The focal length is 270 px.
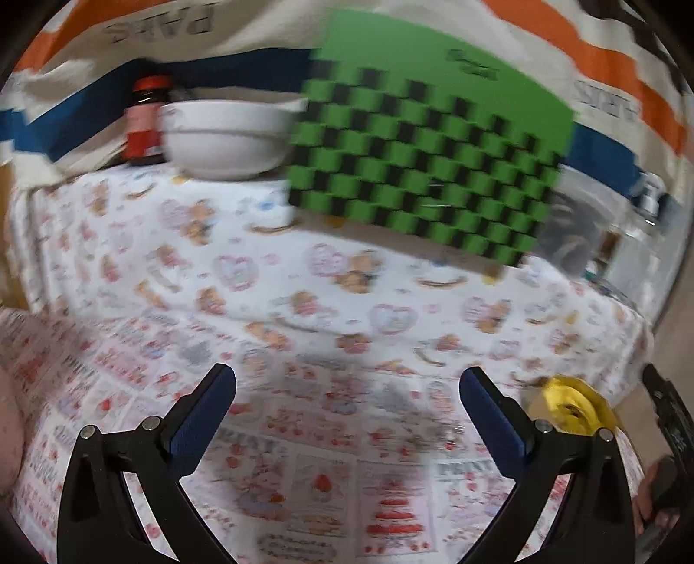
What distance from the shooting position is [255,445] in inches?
5.84

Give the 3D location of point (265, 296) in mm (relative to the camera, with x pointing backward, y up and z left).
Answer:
(-208, -6, 65)

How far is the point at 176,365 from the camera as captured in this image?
0.611 ft

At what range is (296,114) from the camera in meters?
0.16

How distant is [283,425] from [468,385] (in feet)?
0.43

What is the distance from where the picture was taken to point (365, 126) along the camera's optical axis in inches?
4.93

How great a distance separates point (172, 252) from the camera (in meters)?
0.19

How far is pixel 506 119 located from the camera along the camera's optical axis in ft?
0.37

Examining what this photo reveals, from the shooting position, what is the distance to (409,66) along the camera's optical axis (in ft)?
0.34

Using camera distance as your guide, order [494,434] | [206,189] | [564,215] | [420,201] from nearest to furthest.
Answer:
[494,434], [420,201], [206,189], [564,215]

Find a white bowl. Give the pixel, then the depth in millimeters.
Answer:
(224, 139), 143 millimeters

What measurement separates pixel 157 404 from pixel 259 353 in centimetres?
10.4

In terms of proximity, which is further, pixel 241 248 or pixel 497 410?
pixel 241 248

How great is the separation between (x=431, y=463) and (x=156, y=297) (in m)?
0.29

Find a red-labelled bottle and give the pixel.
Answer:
(145,126)

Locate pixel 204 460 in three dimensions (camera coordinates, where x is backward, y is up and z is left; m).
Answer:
(-0.126, -0.109, 0.089)

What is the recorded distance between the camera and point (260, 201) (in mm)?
174

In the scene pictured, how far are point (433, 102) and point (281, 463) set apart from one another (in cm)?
23.5

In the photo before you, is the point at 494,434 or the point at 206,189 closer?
the point at 494,434
